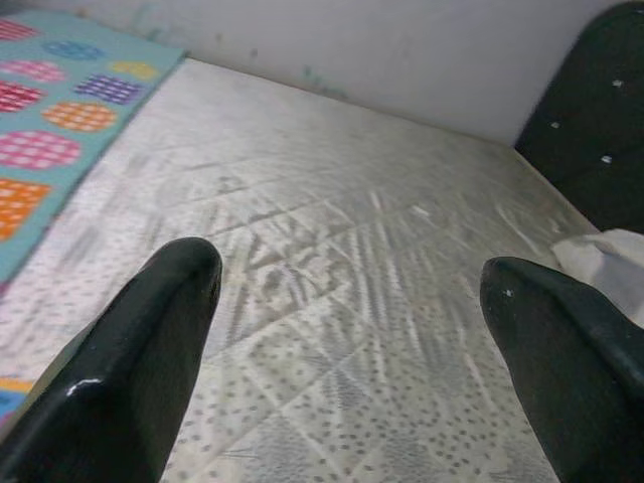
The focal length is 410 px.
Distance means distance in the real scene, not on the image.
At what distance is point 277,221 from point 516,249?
533 mm

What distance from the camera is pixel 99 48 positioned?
41.34 inches

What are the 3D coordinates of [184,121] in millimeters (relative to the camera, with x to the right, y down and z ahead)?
(-309, -263, 896)

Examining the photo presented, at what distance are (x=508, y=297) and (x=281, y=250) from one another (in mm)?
567

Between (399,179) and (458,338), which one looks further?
(399,179)

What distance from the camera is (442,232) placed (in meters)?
0.844

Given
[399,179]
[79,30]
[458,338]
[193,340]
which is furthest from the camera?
[79,30]

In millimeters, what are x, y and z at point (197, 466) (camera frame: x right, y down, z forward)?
(-115, 202, 369)

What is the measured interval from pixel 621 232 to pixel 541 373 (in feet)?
3.118

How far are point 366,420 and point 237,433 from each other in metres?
0.141

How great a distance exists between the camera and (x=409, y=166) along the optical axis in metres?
1.074

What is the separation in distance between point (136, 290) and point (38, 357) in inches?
16.92

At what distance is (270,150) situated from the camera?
0.910m

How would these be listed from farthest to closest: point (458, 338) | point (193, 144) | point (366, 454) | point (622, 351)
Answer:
point (193, 144), point (458, 338), point (366, 454), point (622, 351)

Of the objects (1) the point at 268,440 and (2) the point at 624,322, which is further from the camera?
(1) the point at 268,440

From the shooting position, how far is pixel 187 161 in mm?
770

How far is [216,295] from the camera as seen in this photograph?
0.099 m

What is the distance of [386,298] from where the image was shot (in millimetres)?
627

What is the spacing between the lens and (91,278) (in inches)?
19.62

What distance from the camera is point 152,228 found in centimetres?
59.7

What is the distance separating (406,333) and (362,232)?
232 mm

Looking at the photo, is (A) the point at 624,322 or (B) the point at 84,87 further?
(B) the point at 84,87

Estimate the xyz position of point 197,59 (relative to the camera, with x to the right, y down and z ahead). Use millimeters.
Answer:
(-389, -552, 1243)
